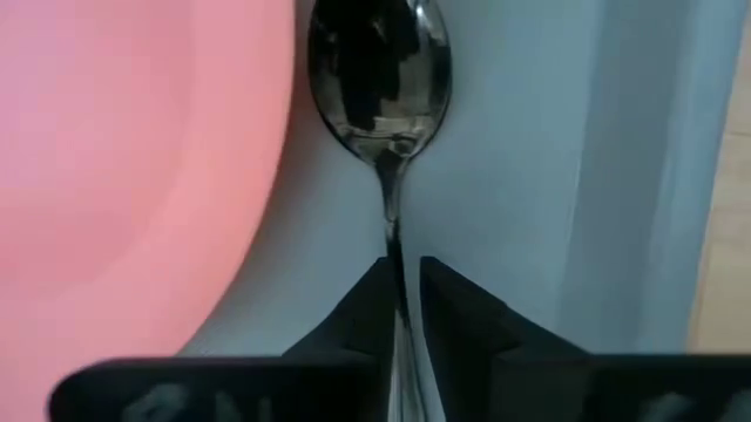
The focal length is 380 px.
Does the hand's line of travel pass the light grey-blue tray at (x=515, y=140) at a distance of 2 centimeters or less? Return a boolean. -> False
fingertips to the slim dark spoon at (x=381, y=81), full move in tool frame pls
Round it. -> Left 1 centimeter / up 5 centimeters / forward 1 centimeter
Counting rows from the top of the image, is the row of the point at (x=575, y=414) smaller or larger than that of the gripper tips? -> Larger
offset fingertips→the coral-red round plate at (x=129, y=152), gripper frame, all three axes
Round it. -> Left 10 centimeters / up 3 centimeters / forward 3 centimeters
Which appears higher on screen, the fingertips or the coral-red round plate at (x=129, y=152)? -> The coral-red round plate at (x=129, y=152)
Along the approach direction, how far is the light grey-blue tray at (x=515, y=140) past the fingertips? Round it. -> Approximately 1 centimeter
